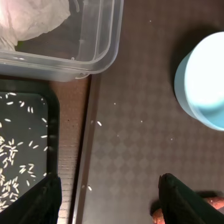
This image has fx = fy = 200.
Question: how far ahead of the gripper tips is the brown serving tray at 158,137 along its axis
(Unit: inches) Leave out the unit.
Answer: 6.3

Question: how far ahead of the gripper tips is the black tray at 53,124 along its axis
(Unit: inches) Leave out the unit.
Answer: 5.1

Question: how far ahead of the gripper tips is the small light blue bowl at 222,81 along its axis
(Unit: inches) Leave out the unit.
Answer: 7.8

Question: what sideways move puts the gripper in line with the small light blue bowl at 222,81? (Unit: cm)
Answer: right: 15.7

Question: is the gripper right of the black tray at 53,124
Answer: Yes

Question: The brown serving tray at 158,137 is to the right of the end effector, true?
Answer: Yes

